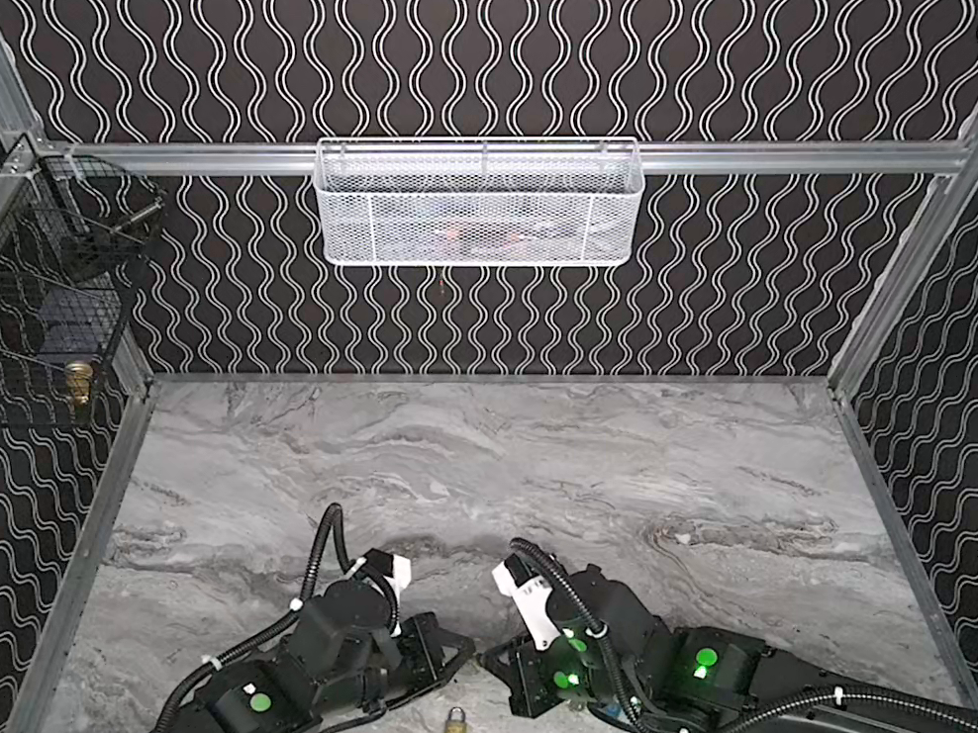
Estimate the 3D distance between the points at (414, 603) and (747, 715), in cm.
52.0
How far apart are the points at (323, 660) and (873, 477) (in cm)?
96.9
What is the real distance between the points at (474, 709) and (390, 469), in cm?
38.3
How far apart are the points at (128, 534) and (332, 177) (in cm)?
56.4
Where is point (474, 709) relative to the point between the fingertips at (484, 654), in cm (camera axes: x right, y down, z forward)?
-0.7, 9.7, 11.7
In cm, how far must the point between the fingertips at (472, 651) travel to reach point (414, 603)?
21.9
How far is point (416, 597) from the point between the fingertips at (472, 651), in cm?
22.1
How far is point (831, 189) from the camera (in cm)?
100.6
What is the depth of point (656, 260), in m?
1.093
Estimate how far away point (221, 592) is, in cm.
97.8
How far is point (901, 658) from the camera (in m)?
0.926
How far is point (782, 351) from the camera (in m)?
1.225
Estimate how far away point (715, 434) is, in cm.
115.7
